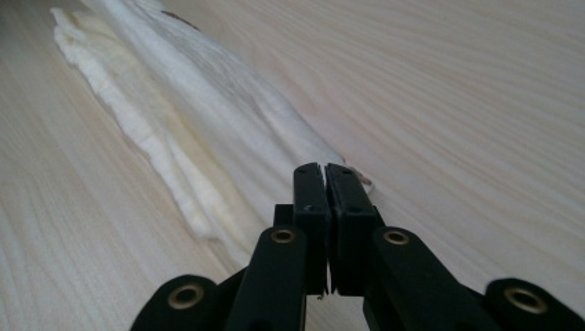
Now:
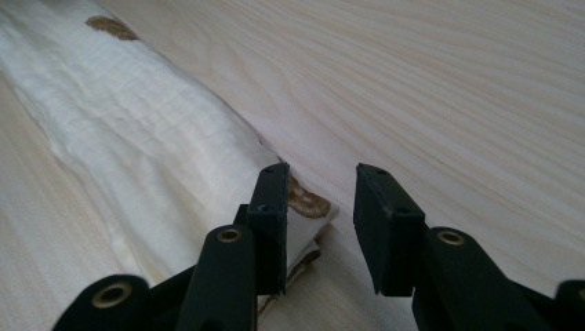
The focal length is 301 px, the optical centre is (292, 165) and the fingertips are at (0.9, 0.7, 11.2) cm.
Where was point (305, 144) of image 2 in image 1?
[340, 136]
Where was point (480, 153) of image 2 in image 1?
[490, 151]
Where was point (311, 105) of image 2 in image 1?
[344, 105]
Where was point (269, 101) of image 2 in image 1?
[308, 99]
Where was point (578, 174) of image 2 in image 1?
[575, 172]
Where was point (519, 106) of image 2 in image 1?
[524, 114]
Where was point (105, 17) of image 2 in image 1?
[172, 13]
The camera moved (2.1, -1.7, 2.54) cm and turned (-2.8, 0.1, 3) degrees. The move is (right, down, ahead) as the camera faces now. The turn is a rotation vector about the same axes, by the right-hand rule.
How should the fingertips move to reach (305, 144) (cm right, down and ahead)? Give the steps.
In image 1: (340, 136)
Lens distortion: small
With the camera's turn undone = (340, 136) rotated by (2.8, -0.1, -3) degrees = (338, 119)
Parallax in x = 338 - 305 = 33 px
Pixels from centre = 338 - 292 = 46 px
Depth = (focal length · move right - pixels from centre · move ahead) / parallax = (301 · 2.1 - 46 · 2.54) / 33 = (632.1 - 116.84) / 33 = 515.26 / 33 = 15.6 cm
Right of the camera = (x - centre x) · depth / focal length = (305 - 292) · 15.6 / 301 = 0.7 cm
Down from the camera = (y - centre y) · depth / focal length = (144 - 165) · 15.6 / 301 = -1.1 cm
From the fingertips = (right, down, depth) - fingertips = (0.7, -1.1, 15.6) - (0.9, 0.7, 11.2) = (-0.2, -1.8, 4.4) cm
Would closing now pinch that exact spot? no
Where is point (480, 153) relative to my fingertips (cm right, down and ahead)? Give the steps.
In image 1: (490, 151)
Lens distortion: small
With the camera's turn undone = (490, 151) rotated by (2.8, -0.1, -3) degrees = (489, 126)
Parallax in y = 126 - 153 = -27 px
Pixels from centre = 126 - 165 = -39 px
Depth = (focal length · move down - pixels from centre · move ahead) / parallax = (301 · (-1.7) - (-39) · 2.54) / (-27) = (-511.7 - (-99.06)) / (-27) = -412.64 / (-27) = 15.3 cm
Right of the camera = (x - centre x) · depth / focal length = (480 - 292) · 15.3 / 301 = 9.6 cm
Down from the camera = (y - centre y) · depth / focal length = (153 - 165) · 15.3 / 301 = -0.6 cm
From the fingertips = (right, down, depth) - fingertips = (9.6, -0.6, 15.3) - (0.9, 0.7, 11.2) = (8.7, -1.3, 4.1) cm
Would closing now pinch that exact spot? no
